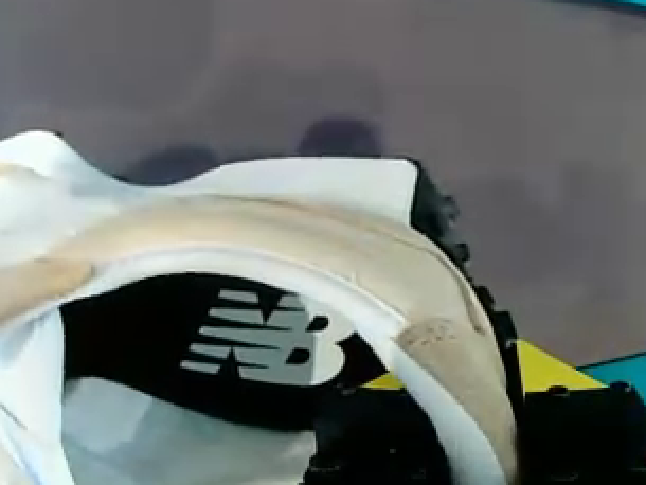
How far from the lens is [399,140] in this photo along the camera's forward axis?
36.9 cm

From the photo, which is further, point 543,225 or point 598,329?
point 598,329

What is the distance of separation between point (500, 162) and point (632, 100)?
0.513 feet

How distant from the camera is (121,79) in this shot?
36.9 cm

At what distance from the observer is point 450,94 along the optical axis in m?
0.356

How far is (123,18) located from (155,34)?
0.043 metres

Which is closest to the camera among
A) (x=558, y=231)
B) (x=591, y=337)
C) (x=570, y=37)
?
(x=570, y=37)

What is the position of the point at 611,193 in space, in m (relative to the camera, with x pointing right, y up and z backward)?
(0.280, 0.044, -0.370)

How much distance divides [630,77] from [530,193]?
6.33 inches

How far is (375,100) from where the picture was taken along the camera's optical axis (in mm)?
362

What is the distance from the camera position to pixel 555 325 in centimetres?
41.2

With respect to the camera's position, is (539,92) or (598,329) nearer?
(539,92)

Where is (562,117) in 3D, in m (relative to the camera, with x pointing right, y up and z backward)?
(0.215, 0.114, -0.353)

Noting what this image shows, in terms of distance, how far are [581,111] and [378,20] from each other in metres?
0.209

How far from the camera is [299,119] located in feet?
1.213

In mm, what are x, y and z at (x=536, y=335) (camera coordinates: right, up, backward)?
(212, -102, -415)

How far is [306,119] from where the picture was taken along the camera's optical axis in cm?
37.0

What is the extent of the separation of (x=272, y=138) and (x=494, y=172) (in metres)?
0.199

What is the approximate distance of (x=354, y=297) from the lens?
8.2cm

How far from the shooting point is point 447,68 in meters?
0.350

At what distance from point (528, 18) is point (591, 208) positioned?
19.8 centimetres

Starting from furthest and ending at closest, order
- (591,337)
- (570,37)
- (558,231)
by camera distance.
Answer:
1. (591,337)
2. (558,231)
3. (570,37)

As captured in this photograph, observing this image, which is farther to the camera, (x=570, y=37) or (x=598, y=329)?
(x=598, y=329)
